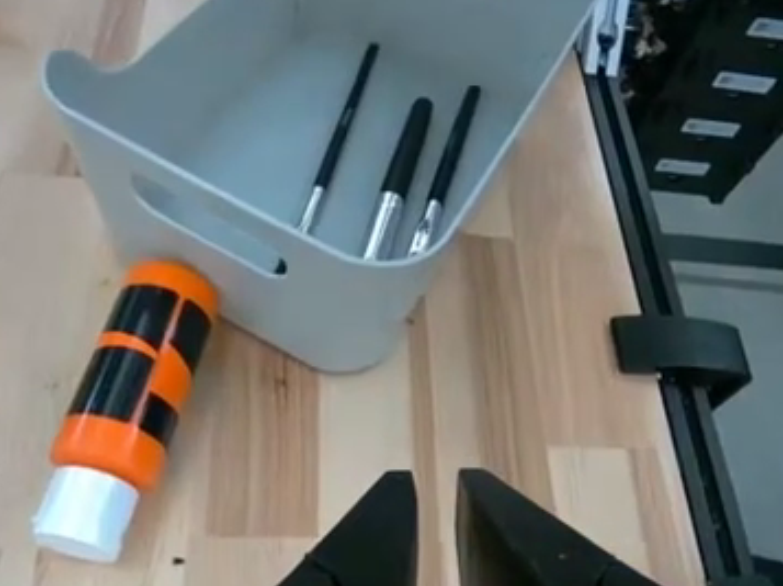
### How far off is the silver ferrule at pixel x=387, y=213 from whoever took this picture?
roughly 30.2 cm

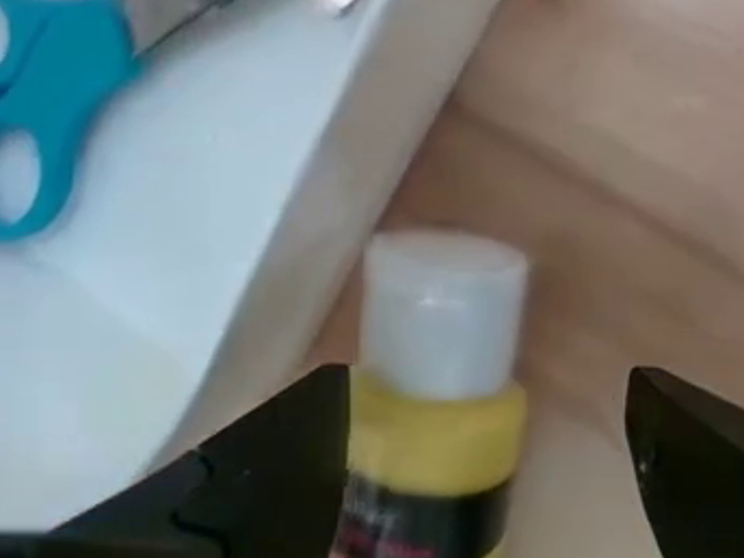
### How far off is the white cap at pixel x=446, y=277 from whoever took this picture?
roughly 10.6 cm

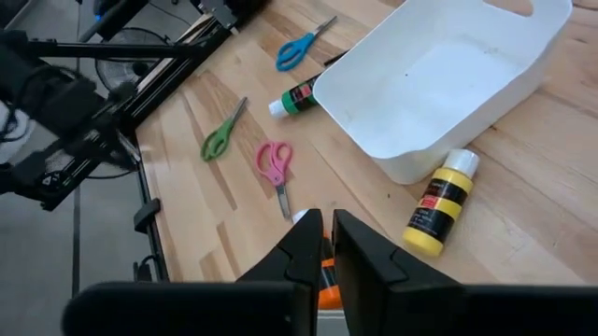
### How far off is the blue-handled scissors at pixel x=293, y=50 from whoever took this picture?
roughly 49.8 cm

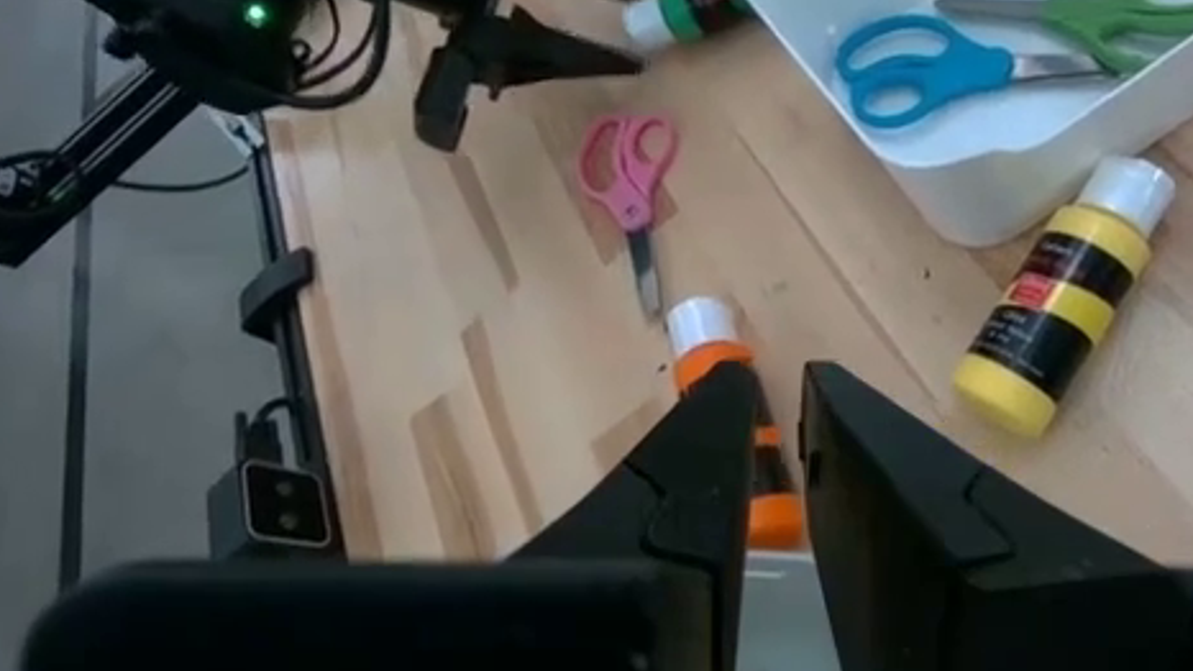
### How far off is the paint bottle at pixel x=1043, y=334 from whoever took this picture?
roughly 26.8 cm

